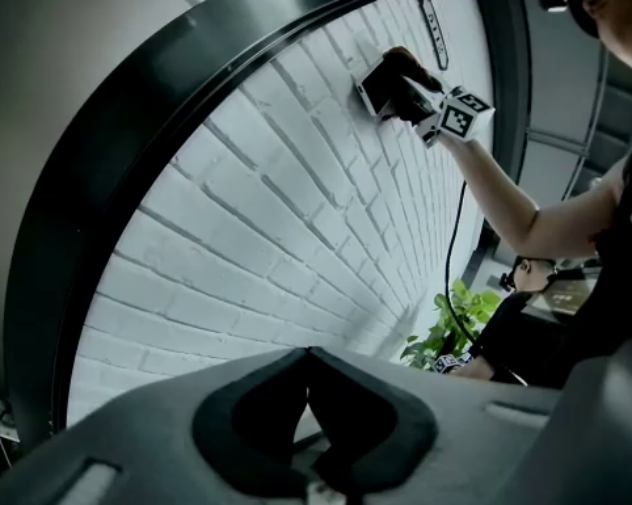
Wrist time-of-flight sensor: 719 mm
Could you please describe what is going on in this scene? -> A person on the right reaches an arm up toward a pale wall, with a dark-gloved hand or dark device and a marker cube near the wrist. Another person in dark clothing and some green leaves are visible further back. The gripper's dark fingers are at the bottom of the view.
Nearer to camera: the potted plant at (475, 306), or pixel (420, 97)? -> pixel (420, 97)
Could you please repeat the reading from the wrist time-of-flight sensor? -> The wrist time-of-flight sensor reads 719 mm.
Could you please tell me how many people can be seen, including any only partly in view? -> Two people can be seen.
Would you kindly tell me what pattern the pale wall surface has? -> It has a brick pattern.
